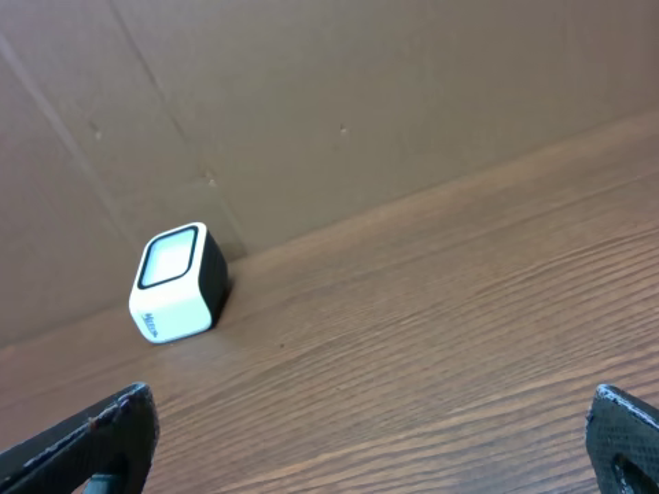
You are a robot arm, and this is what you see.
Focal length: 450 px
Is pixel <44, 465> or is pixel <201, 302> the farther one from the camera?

Pixel <201, 302>, it's more distant.

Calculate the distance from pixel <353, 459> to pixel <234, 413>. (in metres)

About 0.130 metres.

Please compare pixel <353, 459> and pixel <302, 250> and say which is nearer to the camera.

It looks like pixel <353, 459> is nearer.

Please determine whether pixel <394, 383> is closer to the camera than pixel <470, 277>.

yes

